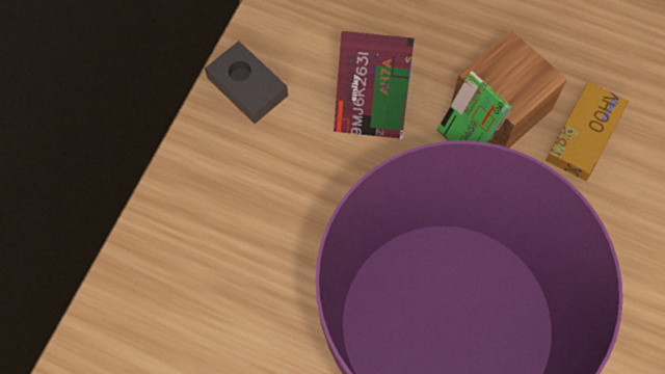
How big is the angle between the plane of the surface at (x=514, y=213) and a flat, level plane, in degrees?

approx. 81 degrees

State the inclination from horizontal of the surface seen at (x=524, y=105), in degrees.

approx. 0 degrees

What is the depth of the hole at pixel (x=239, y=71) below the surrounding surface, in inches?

approx. 0.5 inches

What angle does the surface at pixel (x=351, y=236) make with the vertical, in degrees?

approx. 8 degrees

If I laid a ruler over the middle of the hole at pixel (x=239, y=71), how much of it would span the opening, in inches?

approx. 0.8 inches

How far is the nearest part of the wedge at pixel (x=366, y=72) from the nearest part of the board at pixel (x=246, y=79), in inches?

approx. 1.7 inches

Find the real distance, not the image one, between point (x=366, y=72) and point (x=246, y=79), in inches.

approx. 4.1 inches

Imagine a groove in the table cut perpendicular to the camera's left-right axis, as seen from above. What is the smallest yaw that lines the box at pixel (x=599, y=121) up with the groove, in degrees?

approx. 31 degrees

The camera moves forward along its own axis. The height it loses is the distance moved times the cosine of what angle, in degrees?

approx. 22 degrees

